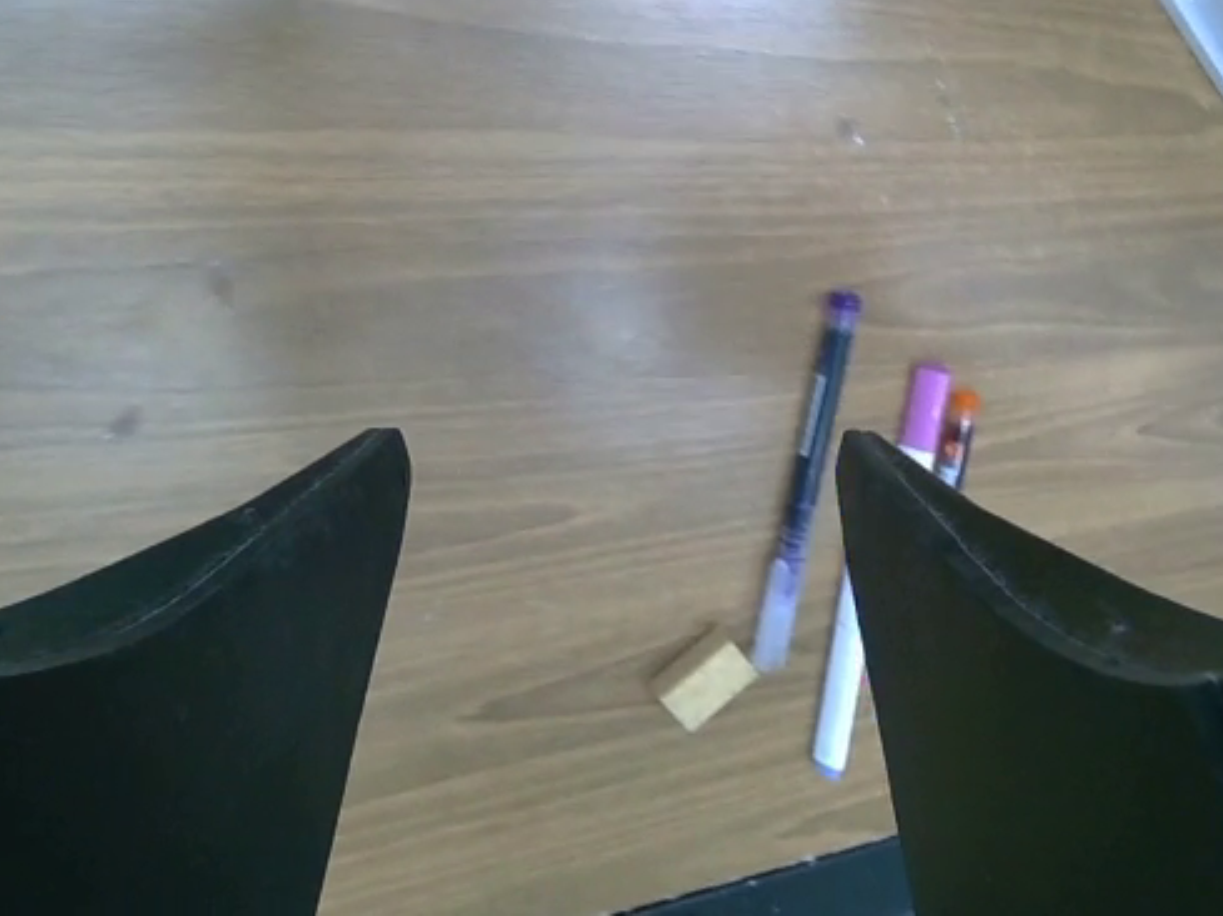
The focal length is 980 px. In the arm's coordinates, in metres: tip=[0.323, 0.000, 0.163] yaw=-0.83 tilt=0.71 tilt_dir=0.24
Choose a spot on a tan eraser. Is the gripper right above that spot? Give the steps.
Tan eraser: at (709, 671)
Spot straight below the gripper: (442, 265)
Gap right in the picture ≈ 0.083 m
Gap up in the picture ≈ -0.153 m
Picture right, in the arm's axes = (cos(yaw), sin(yaw)) = (cos(-0.83), sin(-0.83)) = (0.675, -0.738)
Picture up, in the arm's axes = (-sin(yaw), cos(yaw)) = (0.738, 0.675)
Move = gap right × picture right + gap up × picture up = 0.083 × (0.675, -0.738) + (-0.153) × (0.738, 0.675) = (-0.057, -0.165) m
Target = tip + move = (0.323, 0.000) + (-0.057, -0.165) = (0.266, -0.165) m
Distance to move = √((-0.057)² + (-0.165)²) = 0.175 m
Lined up (within 0.02 m)? 0.175 ≥ 0.02, so no
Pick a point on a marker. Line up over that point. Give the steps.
Marker: at (774, 626)
Spot straight below the gripper: (442, 265)
Gap right in the picture ≈ 0.110 m
Gap up in the picture ≈ -0.142 m
Picture right, in the arm's axes = (cos(yaw), sin(yaw)) = (cos(-0.83), sin(-0.83)) = (0.675, -0.738)
Picture up, in the arm's axes = (-sin(yaw), cos(yaw)) = (0.738, 0.675)
Move = gap right × picture right + gap up × picture up = 0.110 × (0.675, -0.738) + (-0.142) × (0.738, 0.675) = (-0.031, -0.177) m
Target = tip + move = (0.323, 0.000) + (-0.031, -0.177) = (0.292, -0.177) m
Distance to move = √((-0.031)² + (-0.177)²) = 0.180 m
Lined up already (within 0.02 m)? 0.180 ≥ 0.02, so no
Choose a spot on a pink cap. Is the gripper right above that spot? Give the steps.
Pink cap: at (931, 384)
Spot straight below the gripper: (442, 265)
Gap right in the picture ≈ 0.169 m
Gap up in the picture ≈ -0.055 m
Picture right, in the arm's axes = (cos(yaw), sin(yaw)) = (cos(-0.83), sin(-0.83)) = (0.675, -0.738)
Picture up, in the arm's axes = (-sin(yaw), cos(yaw)) = (0.738, 0.675)
Move = gap right × picture right + gap up × picture up = 0.169 × (0.675, -0.738) + (-0.055) × (0.738, 0.675) = (0.073, -0.162) m
Target = tip + move = (0.323, 0.000) + (0.073, -0.162) = (0.396, -0.162) m
Distance to move = √(0.073² + (-0.162)²) = 0.178 m
Lined up (within 0.02 m)? 0.178 ≥ 0.02, so no
